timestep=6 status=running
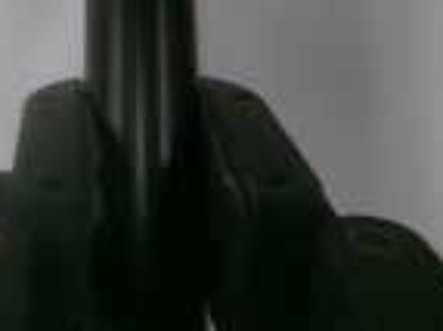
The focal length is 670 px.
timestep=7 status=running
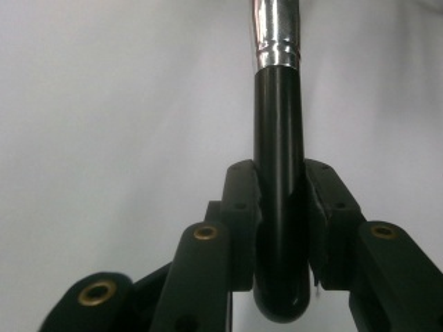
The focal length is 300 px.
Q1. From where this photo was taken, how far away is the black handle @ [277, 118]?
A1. 8.3 centimetres

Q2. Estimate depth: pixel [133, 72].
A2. 23.4 centimetres

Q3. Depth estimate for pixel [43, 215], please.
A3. 17.3 centimetres

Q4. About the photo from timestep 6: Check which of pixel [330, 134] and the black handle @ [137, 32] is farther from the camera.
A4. pixel [330, 134]

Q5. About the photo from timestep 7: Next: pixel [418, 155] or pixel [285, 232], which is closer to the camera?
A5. pixel [285, 232]

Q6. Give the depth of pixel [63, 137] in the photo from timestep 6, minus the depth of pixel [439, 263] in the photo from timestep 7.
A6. -8.3 centimetres

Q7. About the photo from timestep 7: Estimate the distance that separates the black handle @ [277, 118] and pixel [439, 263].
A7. 15.7 centimetres

